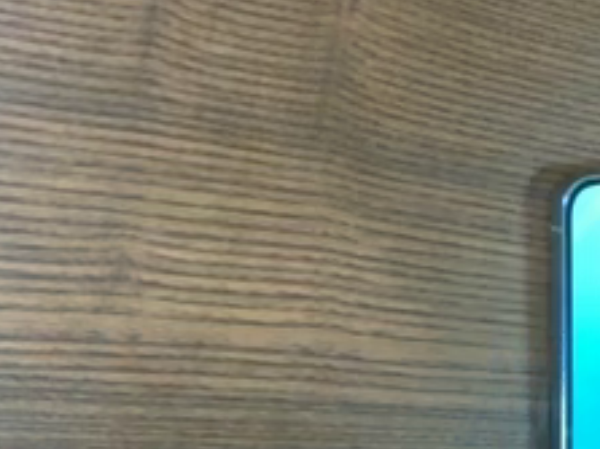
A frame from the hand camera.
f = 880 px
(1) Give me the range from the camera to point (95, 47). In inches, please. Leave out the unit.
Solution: 7.2
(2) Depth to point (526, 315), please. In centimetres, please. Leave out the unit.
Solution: 20.6
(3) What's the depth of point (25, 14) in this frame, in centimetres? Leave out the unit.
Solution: 17.9
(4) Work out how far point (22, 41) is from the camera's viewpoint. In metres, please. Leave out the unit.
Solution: 0.179
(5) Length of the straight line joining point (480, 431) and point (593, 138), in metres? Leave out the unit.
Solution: 0.077
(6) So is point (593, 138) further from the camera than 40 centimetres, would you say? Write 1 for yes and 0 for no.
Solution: 0
